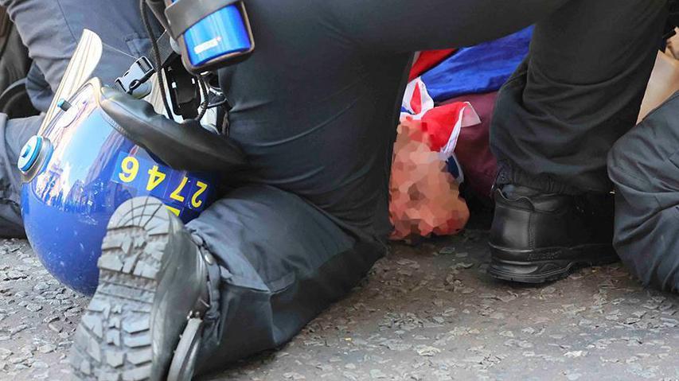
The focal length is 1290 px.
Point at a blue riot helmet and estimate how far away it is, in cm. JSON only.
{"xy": [90, 176], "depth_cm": 172.7}
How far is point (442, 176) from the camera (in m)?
2.119
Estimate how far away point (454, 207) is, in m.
2.119
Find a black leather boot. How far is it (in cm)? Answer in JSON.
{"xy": [548, 235], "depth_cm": 191.0}
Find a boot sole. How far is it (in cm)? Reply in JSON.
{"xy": [547, 266], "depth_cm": 191.1}
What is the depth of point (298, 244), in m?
1.726
